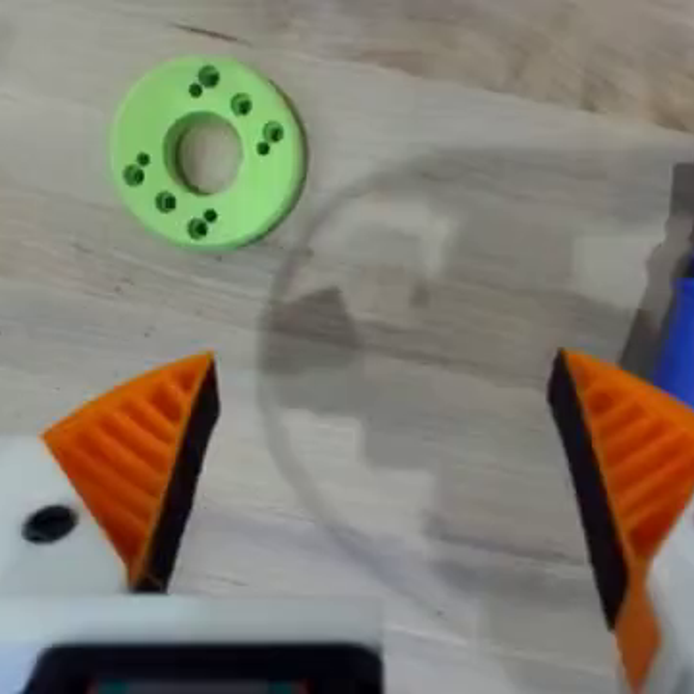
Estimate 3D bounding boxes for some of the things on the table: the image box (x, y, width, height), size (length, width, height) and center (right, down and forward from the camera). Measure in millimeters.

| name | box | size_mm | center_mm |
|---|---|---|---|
| green plastic ring | [110, 56, 195, 195] | [87, 85, 21] | [-64, -90, 336] |

